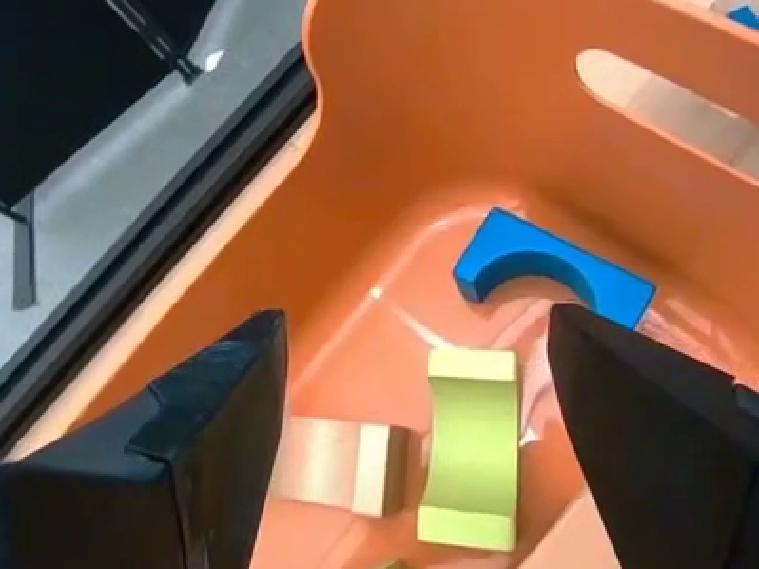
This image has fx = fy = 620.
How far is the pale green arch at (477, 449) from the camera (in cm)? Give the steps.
Real size ≈ 2.8 cm
Opposite edges: (431, 446), (518, 452)
Apparent size = √((518 - 431)² + (452 - 446)²) = 87 px
Depth = focal length × real size / apparent size = 620 × 2.8 / 87 = 20.0 cm
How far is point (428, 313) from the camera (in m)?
0.238
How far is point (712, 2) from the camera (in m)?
0.254
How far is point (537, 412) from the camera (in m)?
0.216
